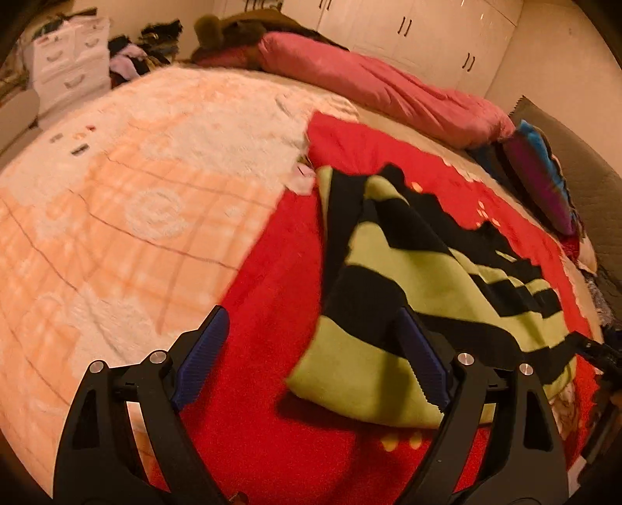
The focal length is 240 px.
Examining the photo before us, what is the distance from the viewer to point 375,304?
124 mm

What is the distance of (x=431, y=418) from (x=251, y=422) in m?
0.097

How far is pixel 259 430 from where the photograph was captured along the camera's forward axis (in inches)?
3.83

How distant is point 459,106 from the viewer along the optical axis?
59.8 cm

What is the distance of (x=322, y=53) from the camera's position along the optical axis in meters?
0.609

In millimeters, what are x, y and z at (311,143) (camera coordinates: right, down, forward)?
(1, -125, 270)

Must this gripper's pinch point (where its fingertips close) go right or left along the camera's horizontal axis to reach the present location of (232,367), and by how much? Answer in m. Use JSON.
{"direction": "left", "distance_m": 0.043}

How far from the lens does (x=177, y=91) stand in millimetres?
392

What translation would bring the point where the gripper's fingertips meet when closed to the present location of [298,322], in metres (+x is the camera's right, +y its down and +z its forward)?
(-0.008, 0.013, 0.019)

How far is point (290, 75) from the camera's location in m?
0.666

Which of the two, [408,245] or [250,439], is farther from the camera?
[408,245]

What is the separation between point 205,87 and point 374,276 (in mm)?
563

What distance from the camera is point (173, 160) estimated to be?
0.777 ft

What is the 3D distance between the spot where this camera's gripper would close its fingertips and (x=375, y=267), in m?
0.046

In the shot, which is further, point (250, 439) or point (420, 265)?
point (420, 265)

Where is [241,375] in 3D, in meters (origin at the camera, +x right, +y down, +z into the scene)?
(-0.038, 0.070, 0.114)

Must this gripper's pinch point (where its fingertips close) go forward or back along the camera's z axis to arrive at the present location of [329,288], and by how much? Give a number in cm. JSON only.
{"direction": "forward", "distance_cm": 3.8}

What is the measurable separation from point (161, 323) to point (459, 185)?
0.507m

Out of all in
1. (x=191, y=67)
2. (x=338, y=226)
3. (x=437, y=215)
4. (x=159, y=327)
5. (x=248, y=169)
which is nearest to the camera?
(x=159, y=327)

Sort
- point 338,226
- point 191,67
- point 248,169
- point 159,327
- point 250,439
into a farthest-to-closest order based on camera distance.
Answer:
1. point 191,67
2. point 248,169
3. point 338,226
4. point 159,327
5. point 250,439

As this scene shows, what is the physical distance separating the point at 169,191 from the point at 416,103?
720 millimetres

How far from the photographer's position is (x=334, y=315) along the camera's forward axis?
11.8cm

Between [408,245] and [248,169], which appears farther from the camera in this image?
[248,169]

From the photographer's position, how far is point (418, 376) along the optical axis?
80 mm

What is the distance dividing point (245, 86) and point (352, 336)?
2.024 feet

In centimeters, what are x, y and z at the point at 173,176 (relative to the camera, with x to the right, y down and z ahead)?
(-14.8, -7.6, 22.0)

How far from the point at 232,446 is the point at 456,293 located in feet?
0.524
